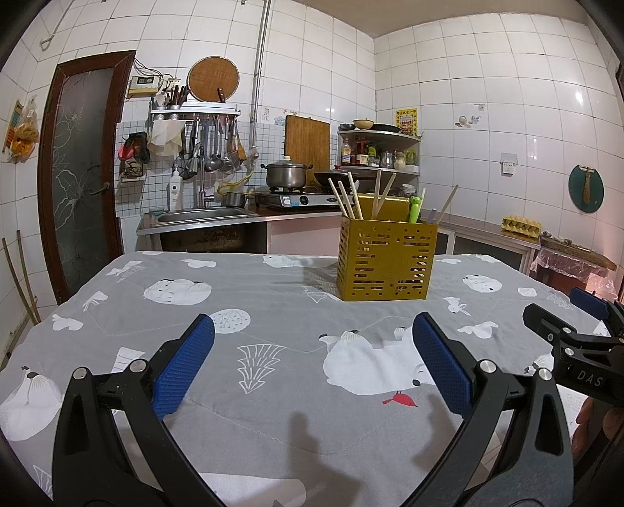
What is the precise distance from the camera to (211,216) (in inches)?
47.51

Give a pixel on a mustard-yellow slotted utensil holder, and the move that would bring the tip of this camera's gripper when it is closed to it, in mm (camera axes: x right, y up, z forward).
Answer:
[386,259], offset (116, 17, 229)

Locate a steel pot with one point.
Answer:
(287, 176)

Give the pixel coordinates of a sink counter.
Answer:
(203,217)

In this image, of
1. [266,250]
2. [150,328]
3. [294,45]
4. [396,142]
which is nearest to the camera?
[150,328]

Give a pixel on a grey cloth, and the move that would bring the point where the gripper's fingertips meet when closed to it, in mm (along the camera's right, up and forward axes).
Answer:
(273,320), offset (-50, -60, 176)

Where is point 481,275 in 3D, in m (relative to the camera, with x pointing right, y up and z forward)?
(0.408, -0.064, 0.474)

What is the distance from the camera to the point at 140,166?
41.44 inches

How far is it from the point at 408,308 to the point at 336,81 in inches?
86.11

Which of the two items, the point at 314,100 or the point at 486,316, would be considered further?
the point at 314,100

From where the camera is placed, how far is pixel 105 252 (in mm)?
1109

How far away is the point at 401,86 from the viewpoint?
6.111 ft

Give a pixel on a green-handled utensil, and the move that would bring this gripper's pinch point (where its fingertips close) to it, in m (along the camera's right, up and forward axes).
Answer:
(414, 209), offset (0.190, 0.107, 0.282)

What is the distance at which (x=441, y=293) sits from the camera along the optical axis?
0.39 metres

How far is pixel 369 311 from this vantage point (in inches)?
13.41

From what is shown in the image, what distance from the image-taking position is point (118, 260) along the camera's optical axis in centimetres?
42.4

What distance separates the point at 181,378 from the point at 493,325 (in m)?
0.39

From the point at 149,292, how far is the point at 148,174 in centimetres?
124.9

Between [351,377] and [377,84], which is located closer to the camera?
[351,377]

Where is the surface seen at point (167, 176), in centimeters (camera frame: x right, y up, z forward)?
(-89.8, 45.3, 126.7)

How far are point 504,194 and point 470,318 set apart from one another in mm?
1676

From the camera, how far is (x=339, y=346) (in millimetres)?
261
